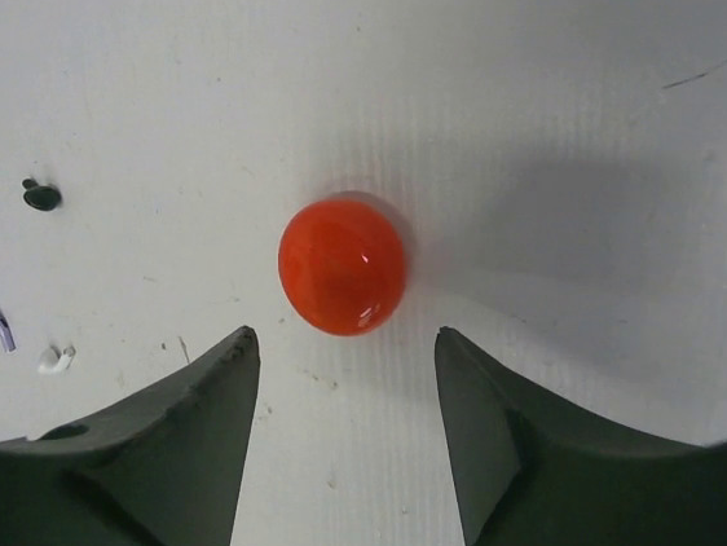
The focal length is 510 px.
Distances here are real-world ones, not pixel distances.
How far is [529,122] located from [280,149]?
0.305ft

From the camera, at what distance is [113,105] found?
0.773 ft

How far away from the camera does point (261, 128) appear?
0.196 metres

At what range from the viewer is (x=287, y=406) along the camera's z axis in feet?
0.741

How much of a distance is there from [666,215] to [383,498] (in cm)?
15.2

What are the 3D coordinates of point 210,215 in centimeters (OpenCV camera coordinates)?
(-6.8, -2.5, 22.1)

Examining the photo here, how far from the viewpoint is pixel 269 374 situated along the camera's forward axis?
0.227 m

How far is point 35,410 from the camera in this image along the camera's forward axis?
1.176ft

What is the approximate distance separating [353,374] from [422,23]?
0.422 ft

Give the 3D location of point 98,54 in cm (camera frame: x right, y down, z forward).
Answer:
(-12.4, -10.2, 23.2)

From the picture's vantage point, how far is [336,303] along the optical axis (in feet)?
0.573

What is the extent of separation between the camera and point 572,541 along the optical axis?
0.063m

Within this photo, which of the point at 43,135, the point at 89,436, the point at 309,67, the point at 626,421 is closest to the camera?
the point at 89,436

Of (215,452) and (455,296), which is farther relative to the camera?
(455,296)

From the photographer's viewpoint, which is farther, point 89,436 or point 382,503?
point 382,503

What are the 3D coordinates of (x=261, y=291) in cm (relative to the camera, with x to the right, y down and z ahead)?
(-4.4, 0.8, 21.7)

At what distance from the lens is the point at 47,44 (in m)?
0.250

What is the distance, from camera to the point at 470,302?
0.558ft

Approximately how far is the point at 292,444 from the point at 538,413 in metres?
0.167

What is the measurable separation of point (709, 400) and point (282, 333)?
0.152m

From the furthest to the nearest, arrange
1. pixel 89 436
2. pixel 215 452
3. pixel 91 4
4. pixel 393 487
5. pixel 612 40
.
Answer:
1. pixel 91 4
2. pixel 393 487
3. pixel 612 40
4. pixel 215 452
5. pixel 89 436

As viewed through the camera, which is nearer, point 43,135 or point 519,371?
point 519,371
